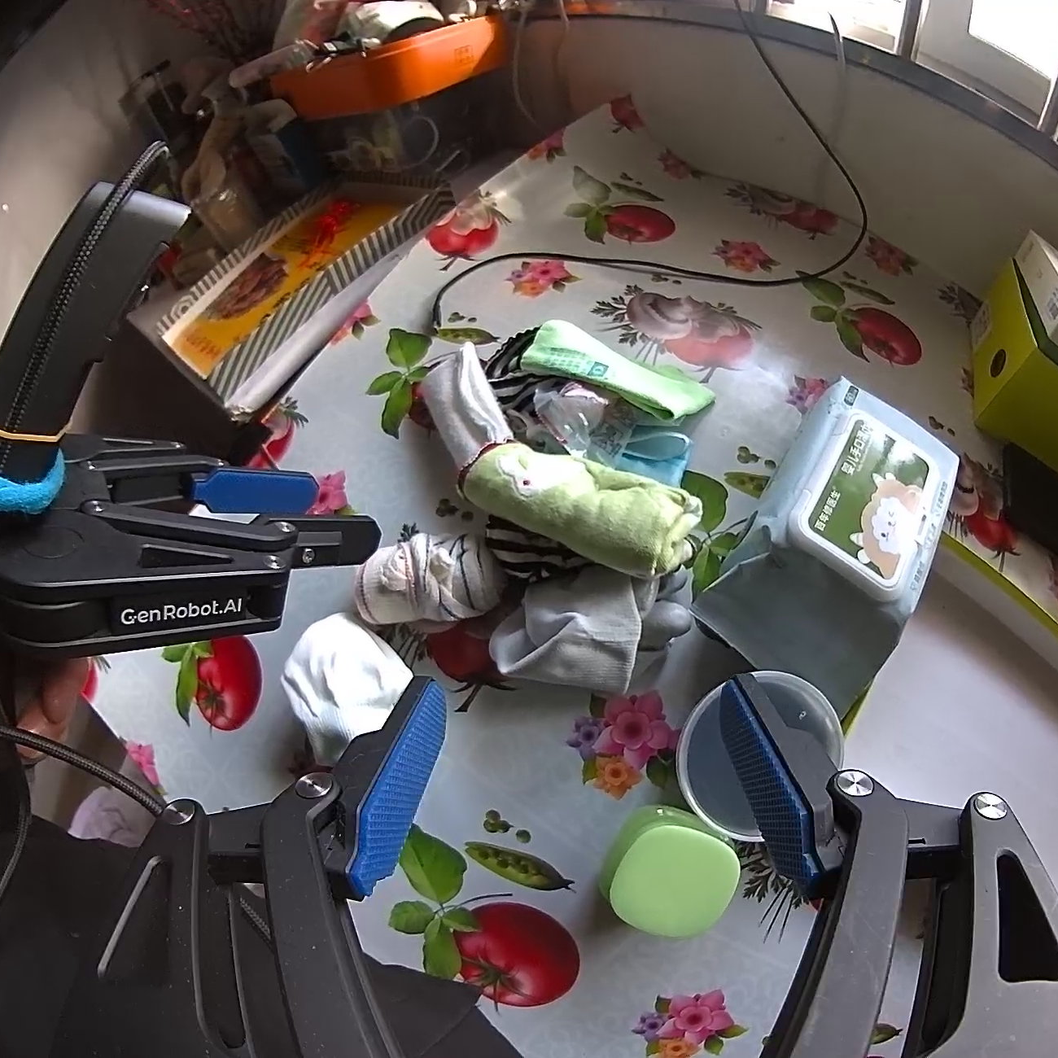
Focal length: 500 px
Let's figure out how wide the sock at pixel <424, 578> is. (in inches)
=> 1.7 inches
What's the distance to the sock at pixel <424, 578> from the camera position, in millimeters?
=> 236 millimeters
